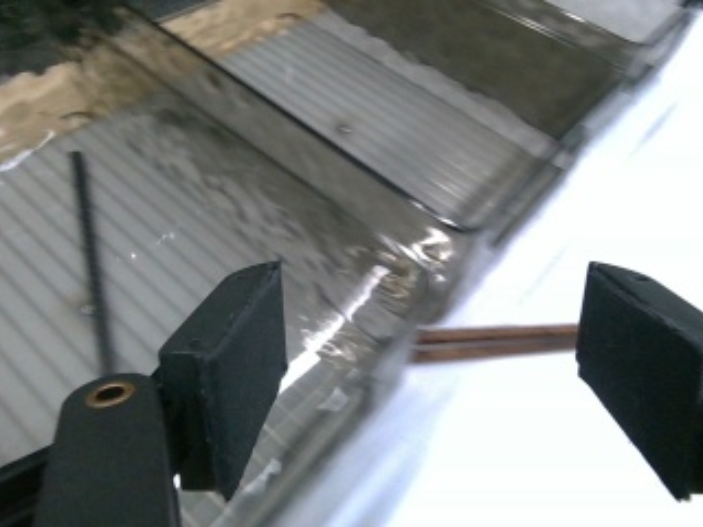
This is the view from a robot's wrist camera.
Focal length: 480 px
how far past point 614,497 is point 556,174, depth-wise
I need it in centimeters. Reply in plain English.
Point 556,174 is 6.6 cm farther back.
Depth reading at the black chopstick located at 91,253 in centimeters? Reply in plain English.
Around 24.4 cm.
Which is more close to camera, point 73,60 or point 148,304? Reply in plain English.
Point 148,304 is nearer.
What is the distance between the camera and point 183,365 in centimeters? Reply in plain English.
6.9 cm from the camera.
